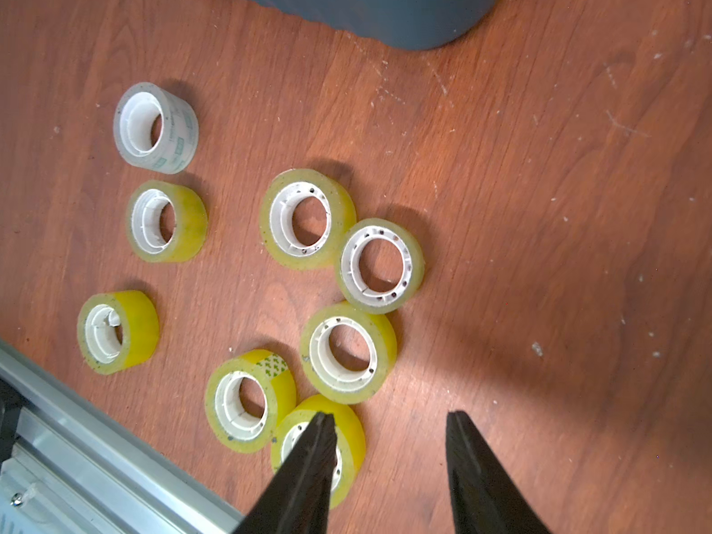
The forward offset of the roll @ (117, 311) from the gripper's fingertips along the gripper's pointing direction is 9cm.
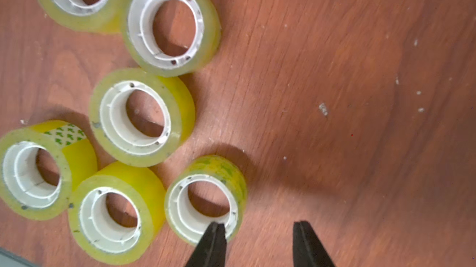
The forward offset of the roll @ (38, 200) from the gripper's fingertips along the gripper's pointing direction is 3cm.
